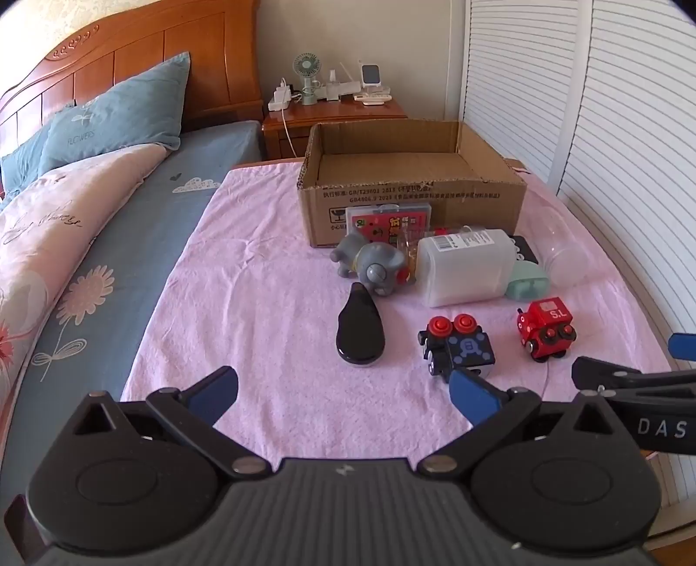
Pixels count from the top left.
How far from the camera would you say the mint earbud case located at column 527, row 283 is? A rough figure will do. 284 millimetres.
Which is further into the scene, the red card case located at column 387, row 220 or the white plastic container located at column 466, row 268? The red card case.
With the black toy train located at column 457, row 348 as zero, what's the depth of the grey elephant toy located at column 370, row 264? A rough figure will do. 52 millimetres.
